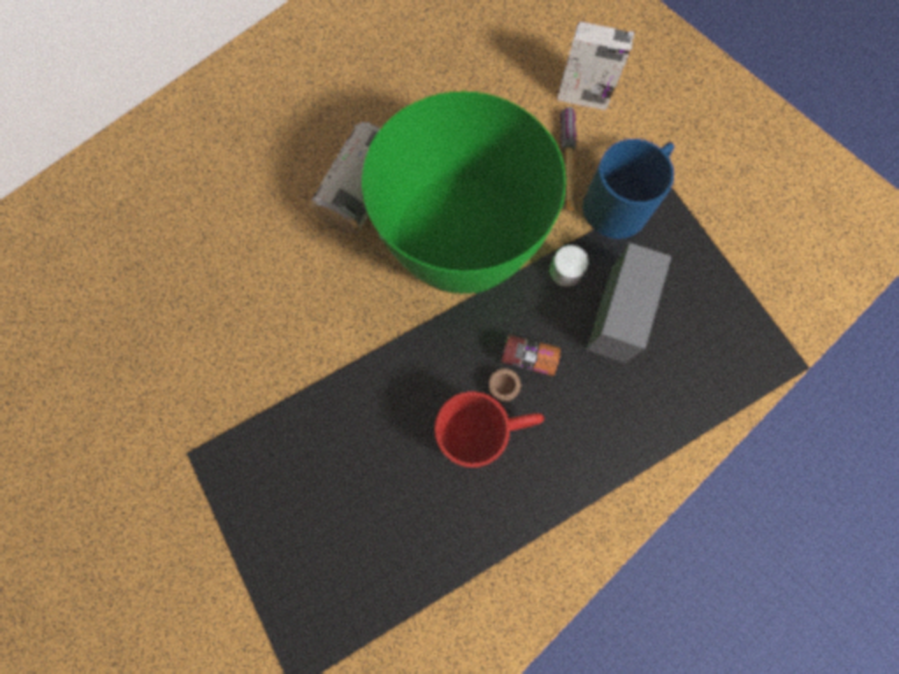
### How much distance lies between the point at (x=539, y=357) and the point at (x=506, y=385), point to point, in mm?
about 53 mm

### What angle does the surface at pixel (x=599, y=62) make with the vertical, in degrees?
about 0°

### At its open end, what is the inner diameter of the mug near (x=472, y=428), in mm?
about 70 mm

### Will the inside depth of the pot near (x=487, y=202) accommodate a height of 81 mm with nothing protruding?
yes

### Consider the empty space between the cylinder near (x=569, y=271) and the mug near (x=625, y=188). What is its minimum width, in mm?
about 48 mm

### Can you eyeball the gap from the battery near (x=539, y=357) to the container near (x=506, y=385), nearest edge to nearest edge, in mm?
about 8 mm

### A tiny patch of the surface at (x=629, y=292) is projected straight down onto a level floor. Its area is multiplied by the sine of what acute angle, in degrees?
about 90°

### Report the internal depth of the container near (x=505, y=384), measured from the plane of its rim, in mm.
about 17 mm

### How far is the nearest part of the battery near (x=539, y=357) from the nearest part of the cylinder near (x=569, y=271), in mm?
about 83 mm

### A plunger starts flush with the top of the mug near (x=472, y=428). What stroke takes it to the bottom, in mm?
about 62 mm

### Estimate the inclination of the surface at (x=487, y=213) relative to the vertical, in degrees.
about 90°

